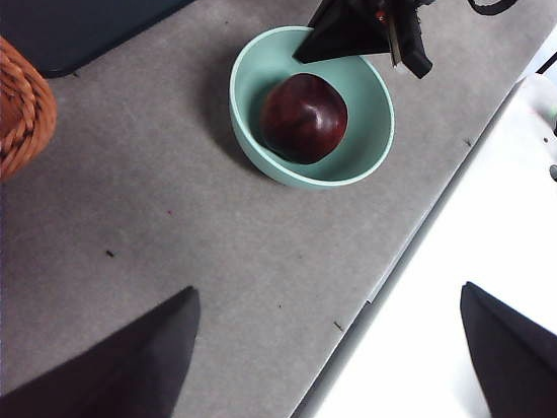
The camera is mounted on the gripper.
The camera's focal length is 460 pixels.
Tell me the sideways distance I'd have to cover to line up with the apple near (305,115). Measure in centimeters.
left: 1.9cm
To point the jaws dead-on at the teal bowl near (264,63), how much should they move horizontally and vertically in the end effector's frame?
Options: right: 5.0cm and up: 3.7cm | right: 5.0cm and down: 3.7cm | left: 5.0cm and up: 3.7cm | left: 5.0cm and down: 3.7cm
left: 5.0cm and up: 3.7cm
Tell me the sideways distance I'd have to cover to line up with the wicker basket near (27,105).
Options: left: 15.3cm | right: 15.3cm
left: 15.3cm
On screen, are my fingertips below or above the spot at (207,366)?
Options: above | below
above
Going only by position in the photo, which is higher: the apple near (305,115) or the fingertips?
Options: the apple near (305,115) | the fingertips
the apple near (305,115)
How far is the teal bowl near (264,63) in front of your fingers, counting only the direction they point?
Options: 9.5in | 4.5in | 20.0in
9.5in
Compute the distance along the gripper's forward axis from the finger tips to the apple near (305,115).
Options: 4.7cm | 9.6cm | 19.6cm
19.6cm
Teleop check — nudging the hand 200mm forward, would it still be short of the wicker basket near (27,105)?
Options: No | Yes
No
